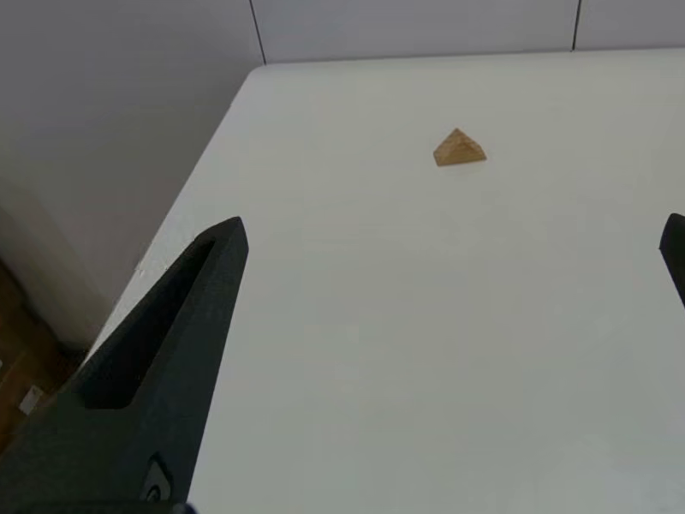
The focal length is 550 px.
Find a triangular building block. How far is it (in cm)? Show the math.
Pixel: (460, 149)
Opposite edges: (435, 149), (476, 143)
Apparent size = √((476 - 435)² + (149 - 143)²) = 41 px
Real size ≈ 4.0 cm
Depth = focal length × real size / apparent size = 550 × 4.0 / 41 = 53.7 cm
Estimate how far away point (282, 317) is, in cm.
38.9
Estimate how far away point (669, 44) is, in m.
0.70
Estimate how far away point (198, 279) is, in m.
0.10
